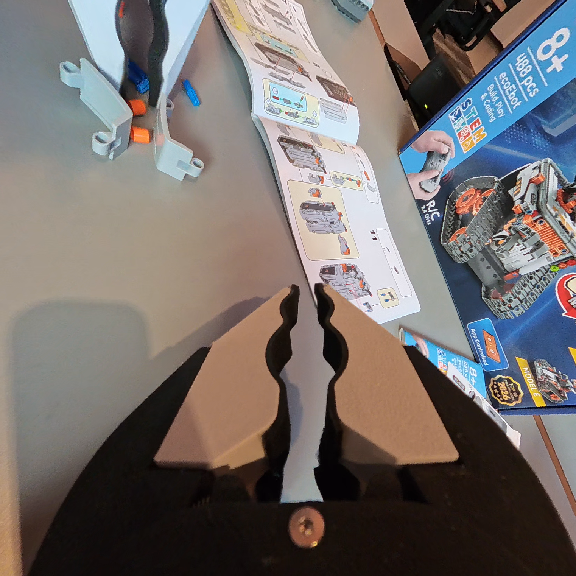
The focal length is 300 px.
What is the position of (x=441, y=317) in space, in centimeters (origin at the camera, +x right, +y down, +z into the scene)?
(15.9, 3.1, 30.1)

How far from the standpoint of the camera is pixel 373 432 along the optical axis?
0.065 meters

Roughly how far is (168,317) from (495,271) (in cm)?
29.4

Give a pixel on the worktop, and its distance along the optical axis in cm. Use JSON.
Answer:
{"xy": [145, 246], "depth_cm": 17.2}

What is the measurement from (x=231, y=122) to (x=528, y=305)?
297 millimetres

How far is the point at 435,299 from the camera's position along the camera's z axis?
30.8 cm

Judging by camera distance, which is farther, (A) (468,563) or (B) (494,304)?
(B) (494,304)

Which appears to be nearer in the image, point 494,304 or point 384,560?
point 384,560

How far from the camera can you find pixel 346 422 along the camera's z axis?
68 mm

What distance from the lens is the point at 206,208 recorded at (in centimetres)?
20.2

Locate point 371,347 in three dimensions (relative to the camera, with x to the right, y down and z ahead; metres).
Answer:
(0.026, 0.019, 0.092)

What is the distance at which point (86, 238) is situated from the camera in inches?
6.25

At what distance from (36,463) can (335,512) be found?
12.6 centimetres

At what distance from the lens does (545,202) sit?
0.252 meters

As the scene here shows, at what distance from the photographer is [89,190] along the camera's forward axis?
169 millimetres

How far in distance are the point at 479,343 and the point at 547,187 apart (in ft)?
0.504

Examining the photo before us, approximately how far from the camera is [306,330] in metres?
0.206
